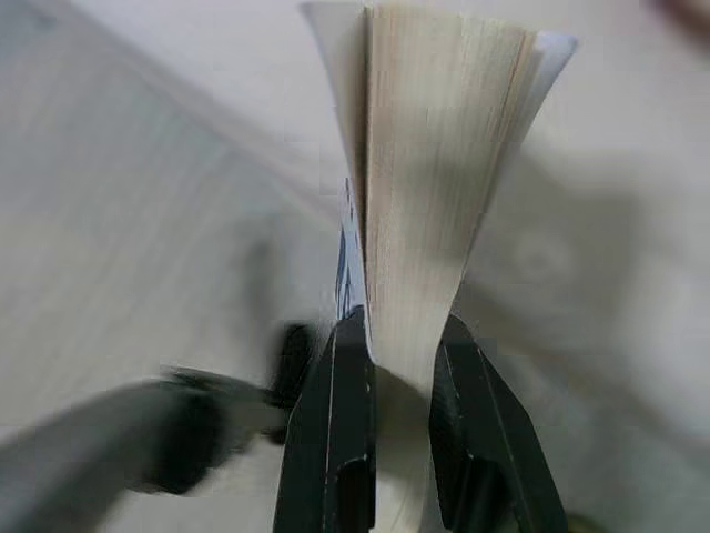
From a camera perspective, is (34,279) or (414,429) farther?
(34,279)

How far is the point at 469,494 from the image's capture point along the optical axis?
0.068 m

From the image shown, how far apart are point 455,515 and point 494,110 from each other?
0.062 meters

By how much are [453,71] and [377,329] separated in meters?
0.042

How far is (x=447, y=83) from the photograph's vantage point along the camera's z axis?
6.7 cm

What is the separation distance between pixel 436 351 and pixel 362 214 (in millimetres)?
27

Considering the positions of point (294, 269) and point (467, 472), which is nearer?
point (467, 472)

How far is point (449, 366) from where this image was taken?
0.076 metres

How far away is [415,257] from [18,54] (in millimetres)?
1163

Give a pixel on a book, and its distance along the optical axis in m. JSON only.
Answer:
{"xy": [427, 167], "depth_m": 0.071}

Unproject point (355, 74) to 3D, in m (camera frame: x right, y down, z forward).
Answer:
(0.000, -0.029, 0.070)

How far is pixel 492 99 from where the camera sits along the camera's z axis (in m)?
0.068

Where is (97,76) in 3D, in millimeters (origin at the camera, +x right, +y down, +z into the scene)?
(-497, -363, 883)

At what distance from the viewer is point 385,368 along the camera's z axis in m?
0.079

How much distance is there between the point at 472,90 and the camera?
6.8cm

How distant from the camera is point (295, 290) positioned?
0.727m

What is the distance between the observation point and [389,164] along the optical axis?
7.1cm
